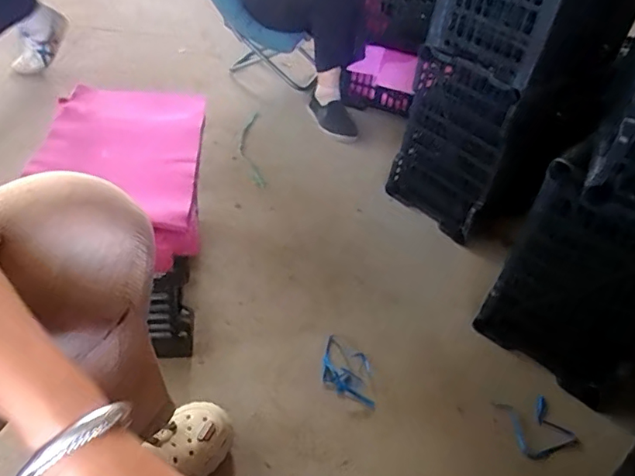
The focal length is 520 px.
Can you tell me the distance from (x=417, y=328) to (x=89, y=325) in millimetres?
669

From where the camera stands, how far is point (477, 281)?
106.5 cm

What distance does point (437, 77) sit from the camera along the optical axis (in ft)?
3.456

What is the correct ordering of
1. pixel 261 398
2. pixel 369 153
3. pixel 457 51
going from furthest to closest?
pixel 369 153 → pixel 457 51 → pixel 261 398

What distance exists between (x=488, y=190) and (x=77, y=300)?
0.868m

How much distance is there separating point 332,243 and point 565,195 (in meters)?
0.501

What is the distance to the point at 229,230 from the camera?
3.689 ft

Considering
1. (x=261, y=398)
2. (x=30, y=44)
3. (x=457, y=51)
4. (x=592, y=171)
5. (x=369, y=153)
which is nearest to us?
(x=592, y=171)

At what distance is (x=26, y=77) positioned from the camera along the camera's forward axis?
1.553 metres

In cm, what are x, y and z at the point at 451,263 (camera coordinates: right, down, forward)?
(28.8, 5.6, 111.1)

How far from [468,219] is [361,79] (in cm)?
58.9

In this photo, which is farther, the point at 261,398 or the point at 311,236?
the point at 311,236

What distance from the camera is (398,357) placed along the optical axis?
3.008 ft

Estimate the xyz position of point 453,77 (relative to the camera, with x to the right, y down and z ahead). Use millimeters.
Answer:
(271, -319, 1023)

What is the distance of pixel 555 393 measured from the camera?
2.905 ft

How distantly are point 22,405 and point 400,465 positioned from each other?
2.018 feet

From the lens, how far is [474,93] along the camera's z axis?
1.001 metres

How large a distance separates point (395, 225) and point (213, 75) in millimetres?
858

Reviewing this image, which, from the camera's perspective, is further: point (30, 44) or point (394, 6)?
point (30, 44)

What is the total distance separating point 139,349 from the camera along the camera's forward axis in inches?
22.74

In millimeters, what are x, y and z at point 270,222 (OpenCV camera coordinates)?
(-105, -36, 1172)

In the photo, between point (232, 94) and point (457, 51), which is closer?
point (457, 51)

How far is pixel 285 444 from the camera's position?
79.0 centimetres
